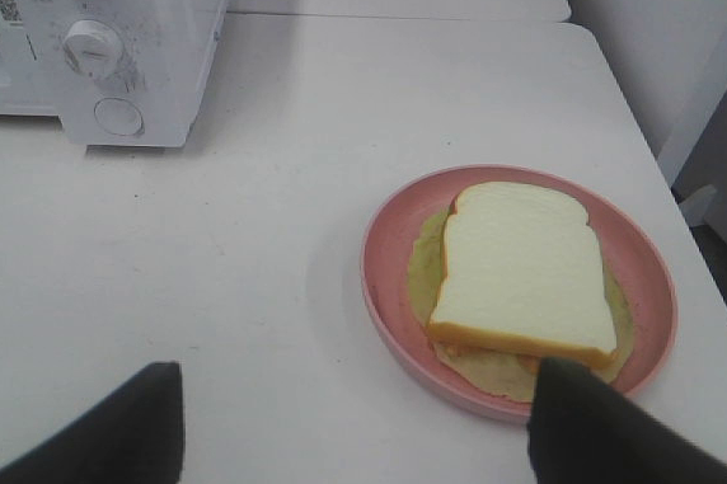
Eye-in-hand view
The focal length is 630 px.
Relative to the gripper, is the round button at [120, 118] on the left? Format: JSON
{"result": true}

Camera view: the pink plate at [636, 264] left or right of the gripper? Format: JSON
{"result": "right"}

